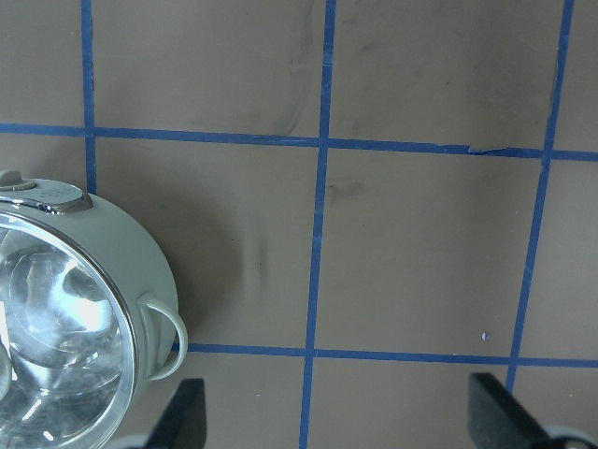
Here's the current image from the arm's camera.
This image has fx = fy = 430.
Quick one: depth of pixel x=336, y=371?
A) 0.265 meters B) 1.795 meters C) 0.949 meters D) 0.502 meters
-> D
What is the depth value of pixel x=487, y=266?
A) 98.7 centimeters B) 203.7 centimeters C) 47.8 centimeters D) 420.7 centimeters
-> C
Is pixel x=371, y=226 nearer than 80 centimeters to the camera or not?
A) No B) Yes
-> B
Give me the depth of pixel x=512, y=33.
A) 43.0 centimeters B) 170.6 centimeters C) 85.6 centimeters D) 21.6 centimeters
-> A
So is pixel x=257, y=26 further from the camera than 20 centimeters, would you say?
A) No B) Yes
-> B
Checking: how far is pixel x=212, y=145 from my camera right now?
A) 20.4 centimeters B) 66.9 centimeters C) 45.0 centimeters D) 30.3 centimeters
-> C
